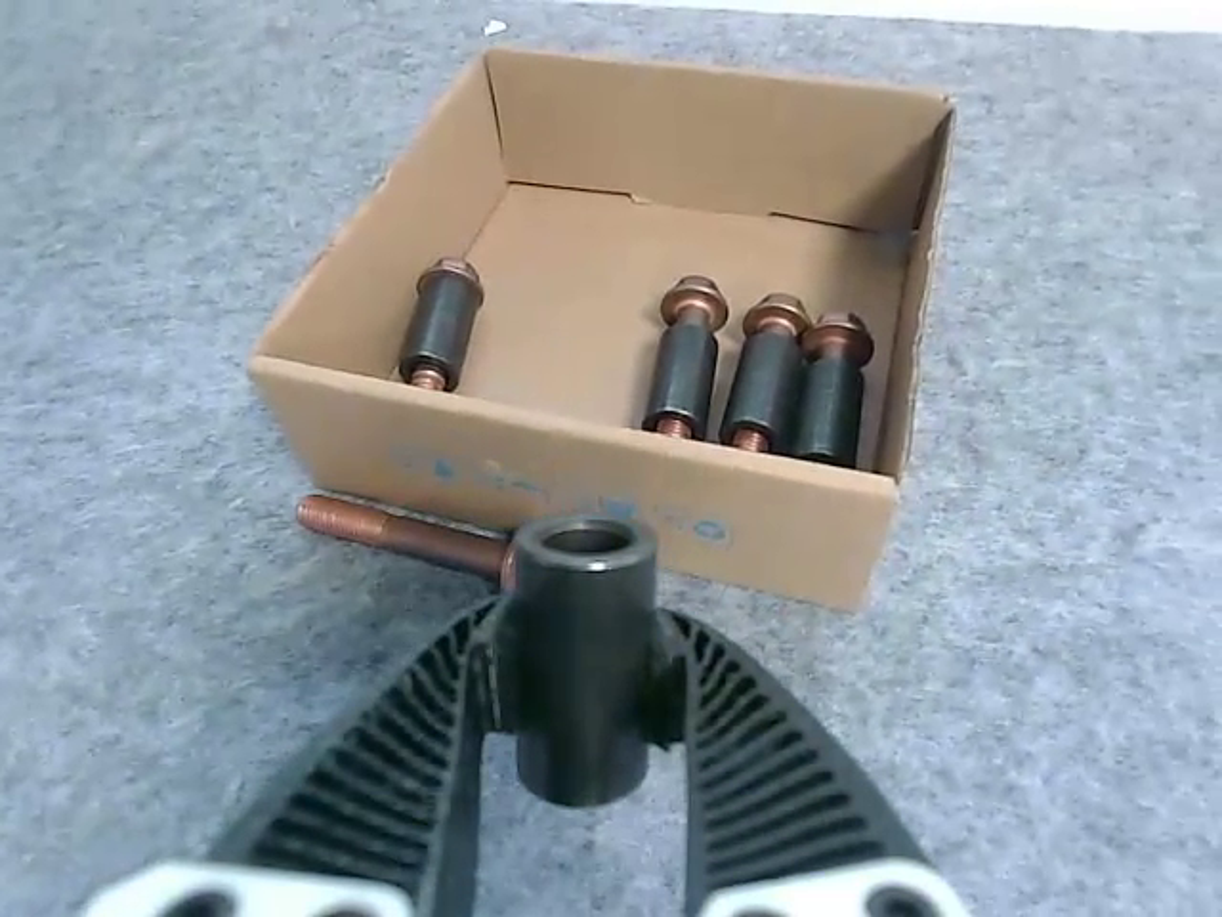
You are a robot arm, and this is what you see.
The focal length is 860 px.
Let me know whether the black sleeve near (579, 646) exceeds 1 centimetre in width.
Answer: yep
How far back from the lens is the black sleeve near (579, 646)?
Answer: Its depth is about 10.2 centimetres.
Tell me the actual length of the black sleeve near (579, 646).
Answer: Somewhere around 3.7 centimetres.
